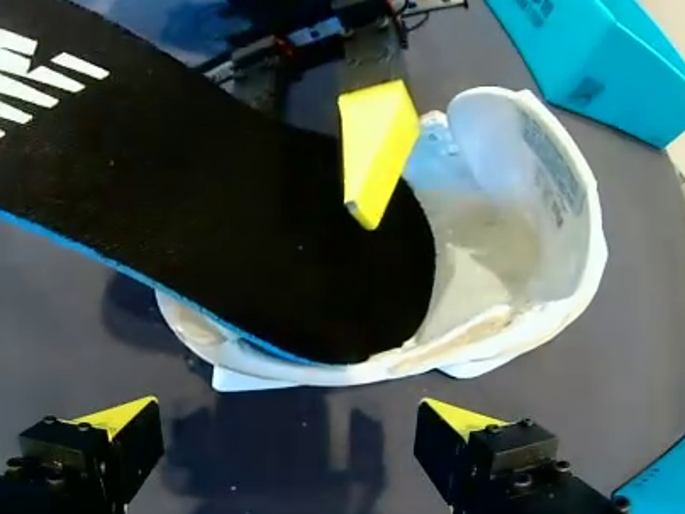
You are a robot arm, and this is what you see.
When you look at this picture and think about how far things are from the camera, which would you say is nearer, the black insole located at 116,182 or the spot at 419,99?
Pretty sure it's the black insole located at 116,182.
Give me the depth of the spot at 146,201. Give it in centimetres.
Roughly 6.8 cm from the viewpoint.
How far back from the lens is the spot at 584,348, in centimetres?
It's roughly 24.5 cm from the lens.
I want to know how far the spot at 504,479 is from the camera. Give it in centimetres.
About 5.8 cm from the camera.
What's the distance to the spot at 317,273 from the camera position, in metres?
Looks like 0.108 m.
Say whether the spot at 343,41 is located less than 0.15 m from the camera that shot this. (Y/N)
Y
